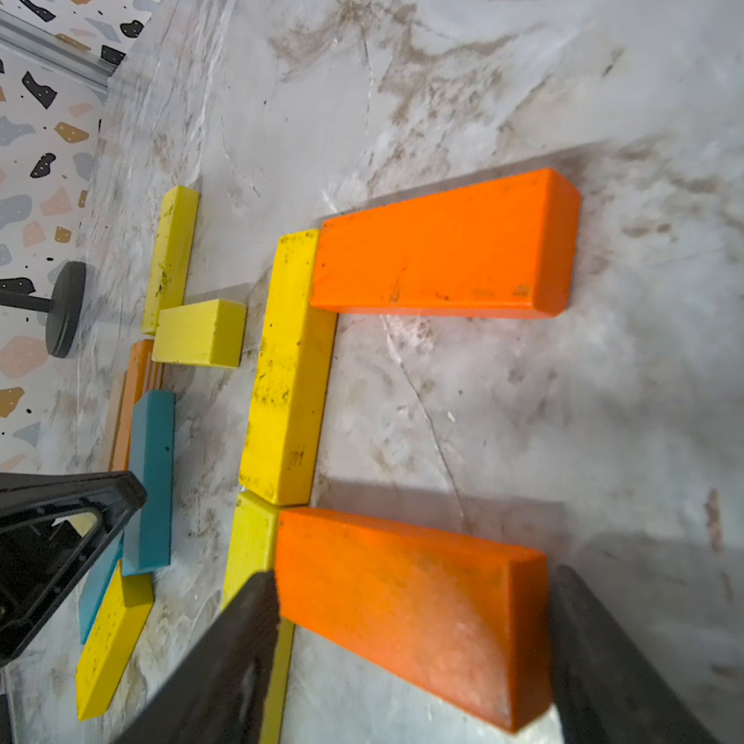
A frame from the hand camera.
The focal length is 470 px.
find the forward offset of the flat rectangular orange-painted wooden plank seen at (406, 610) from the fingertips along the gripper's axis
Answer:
0.6 cm
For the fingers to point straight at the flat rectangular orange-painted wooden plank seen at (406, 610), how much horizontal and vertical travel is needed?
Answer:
Left: 0.2 cm / down: 1.3 cm
